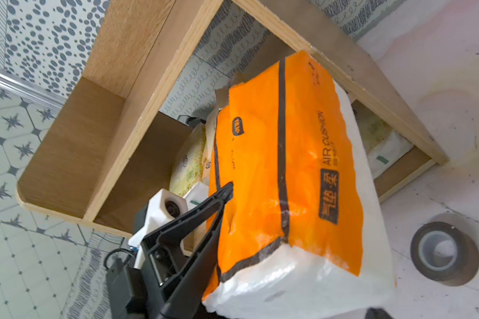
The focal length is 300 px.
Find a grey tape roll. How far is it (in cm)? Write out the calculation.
Position in the image: (444, 248)
Edges: (429, 278), (461, 230)
Size in the image = √((461 − 429)² + (278 − 230)²) = 58 px
Actual size ≈ 5.6 cm
Depth = focal length × actual size / size in the image = 300 × 5.6 / 58 = 29.0 cm
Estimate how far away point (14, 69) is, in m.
0.792
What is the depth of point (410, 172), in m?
0.371
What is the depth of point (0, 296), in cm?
64.9
